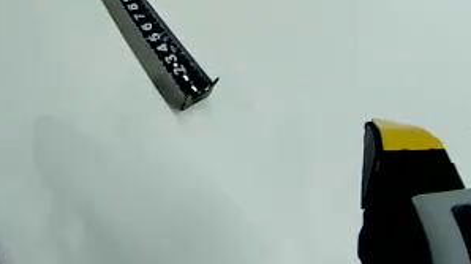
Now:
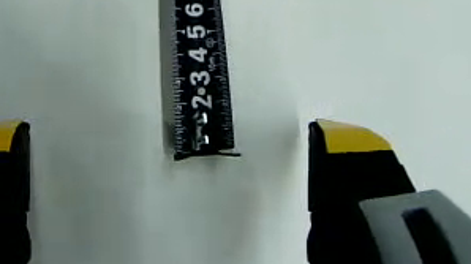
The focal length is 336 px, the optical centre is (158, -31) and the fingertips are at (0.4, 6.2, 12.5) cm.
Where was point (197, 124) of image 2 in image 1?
[183, 81]
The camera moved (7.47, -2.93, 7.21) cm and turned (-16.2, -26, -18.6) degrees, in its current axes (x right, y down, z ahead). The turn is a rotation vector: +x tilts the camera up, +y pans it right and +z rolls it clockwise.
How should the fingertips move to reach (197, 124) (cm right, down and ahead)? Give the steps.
Same point in image 1: (183, 81)
Lens distortion: large, but it mostly cancels out here
Corrected for the turn = (183, 81) rotated by (16.2, 26, 18.6) degrees = (319, 18)
Shift in x = 319 − 197 = 122 px
Pixels from centre = 319 − 158 = 161 px
Depth = (focal length × move right − pixels from centre × move ahead) / shift = (336 × 7.47 − 161 × 7.21) / 122 = (2509.92 − 1160.81) / 122 = 1349.11 / 122 = 11.1 cm
Right of the camera ≈ 1.4 cm
Down from the camera ≈ 5.6 cm
From the fingertips = (right, down, depth) − fingertips = (1.4, 5.6, 11.1) − (0.4, 6.2, 12.5) = (1.0, -0.6, -1.4) cm
Is that point where the fingertips would close? yes
